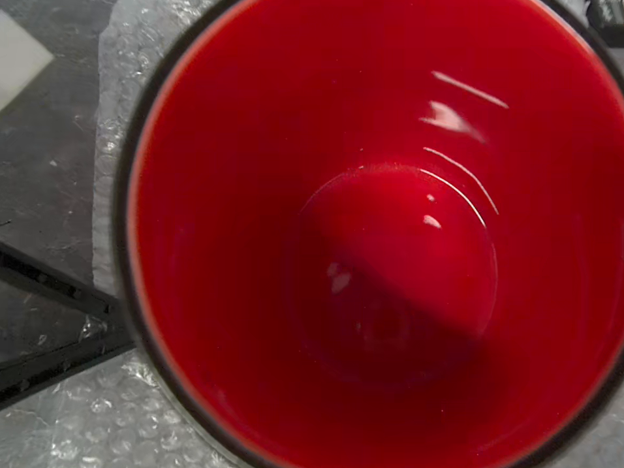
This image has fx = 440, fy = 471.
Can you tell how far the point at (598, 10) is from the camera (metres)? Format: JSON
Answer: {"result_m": 0.267}
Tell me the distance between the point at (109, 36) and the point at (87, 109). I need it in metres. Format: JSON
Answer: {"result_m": 0.050}
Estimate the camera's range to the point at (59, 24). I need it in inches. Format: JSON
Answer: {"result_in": 11.6}
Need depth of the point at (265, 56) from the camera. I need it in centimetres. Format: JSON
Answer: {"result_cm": 8.6}
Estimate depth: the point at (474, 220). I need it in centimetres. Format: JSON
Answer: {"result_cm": 11.9}
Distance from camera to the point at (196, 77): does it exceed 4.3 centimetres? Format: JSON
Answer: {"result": true}
